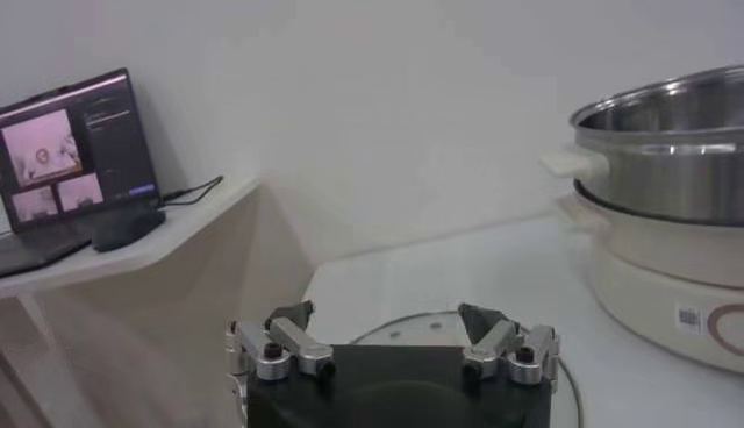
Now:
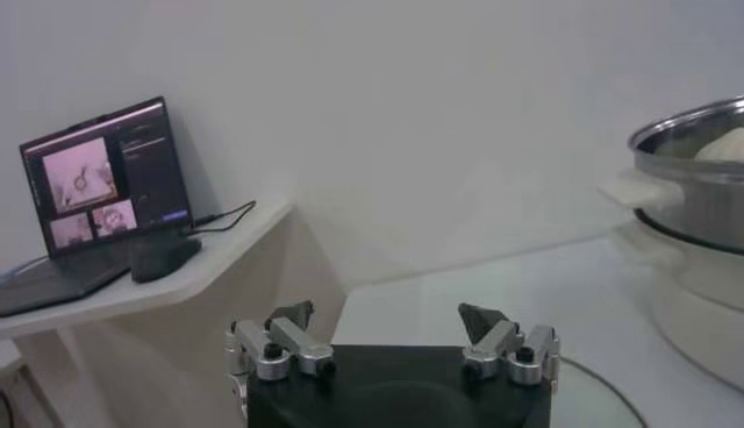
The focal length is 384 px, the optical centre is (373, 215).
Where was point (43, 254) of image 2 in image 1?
[7, 228]
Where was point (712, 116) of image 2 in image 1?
[648, 97]
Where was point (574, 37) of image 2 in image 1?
[534, 19]
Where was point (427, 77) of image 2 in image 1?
[392, 54]
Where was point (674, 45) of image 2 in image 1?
[627, 30]
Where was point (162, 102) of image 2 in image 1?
[125, 74]
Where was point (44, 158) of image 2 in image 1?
[4, 130]
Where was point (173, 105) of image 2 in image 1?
[137, 77]
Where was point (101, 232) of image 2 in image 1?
[66, 206]
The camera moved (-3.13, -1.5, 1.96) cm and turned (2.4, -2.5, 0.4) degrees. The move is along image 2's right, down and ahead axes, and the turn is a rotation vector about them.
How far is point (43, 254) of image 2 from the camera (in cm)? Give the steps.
In image 1: (7, 228)
Lens distortion: small
Without the rotation = (7, 228) rotated by (-2.4, 2.5, -0.4) degrees = (37, 246)
Shift in y = 246 - 254 = -8 px, too small to triangulate
Estimated depth ≈ 84.3 cm
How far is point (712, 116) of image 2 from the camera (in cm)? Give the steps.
In image 1: (648, 97)
Lens distortion: small
Without the rotation = (648, 97) rotated by (-2.4, 2.5, -0.4) degrees = (670, 109)
Shift in x = 670 - 712 = -42 px
Pixels from centre = 670 - 373 = 297 px
Depth = (focal length * move right - pixels from centre * move ahead) / shift = (384 * (-3.13) - 297 * 1.96) / (-42) = (-1201.92 - 582.12) / (-42) = -1784.04 / (-42) = 42.5 cm
